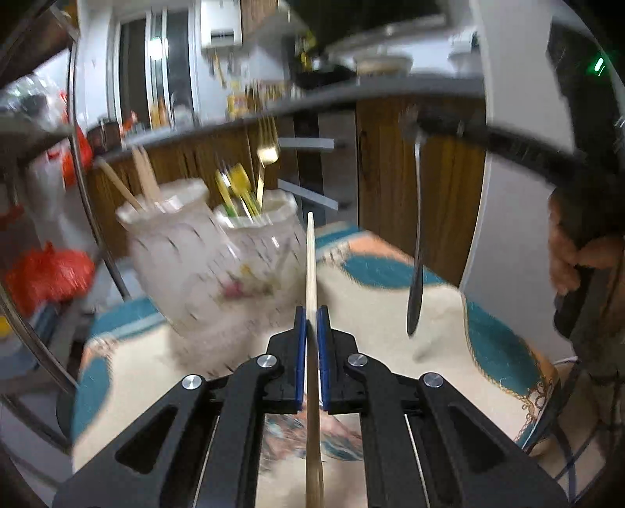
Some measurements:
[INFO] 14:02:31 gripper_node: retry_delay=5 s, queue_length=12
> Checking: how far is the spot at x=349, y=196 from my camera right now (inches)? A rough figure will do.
Approximately 31 in.
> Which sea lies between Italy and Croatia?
The Adriatic Sea lies between Italy and Croatia.
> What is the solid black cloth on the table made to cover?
The cloth isn't solid black; it's cream and teal with a pattern.
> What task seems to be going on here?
Sorting utensils into holders
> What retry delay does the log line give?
The retry delay is 5 s.
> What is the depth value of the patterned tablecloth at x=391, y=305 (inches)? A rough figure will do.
Approximately 9 in.
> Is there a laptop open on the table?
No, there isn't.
